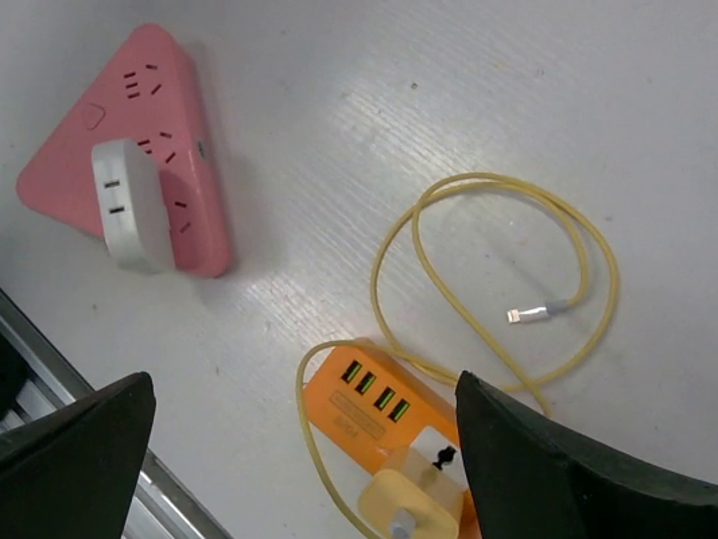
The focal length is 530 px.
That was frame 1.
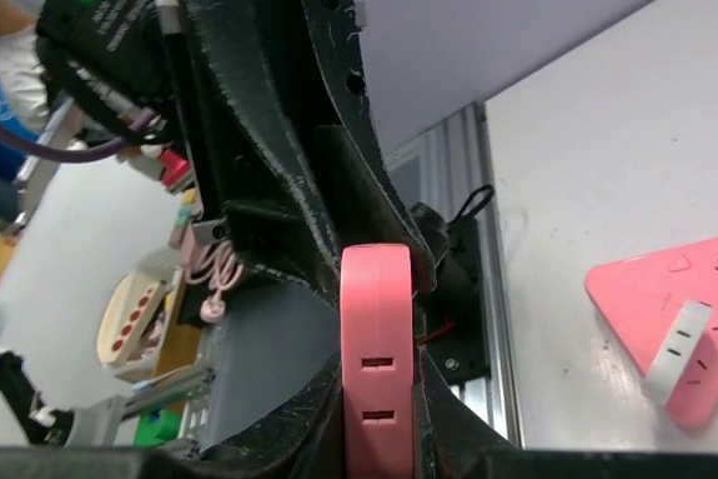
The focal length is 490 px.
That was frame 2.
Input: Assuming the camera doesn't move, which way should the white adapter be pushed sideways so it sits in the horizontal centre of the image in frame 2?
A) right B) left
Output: B
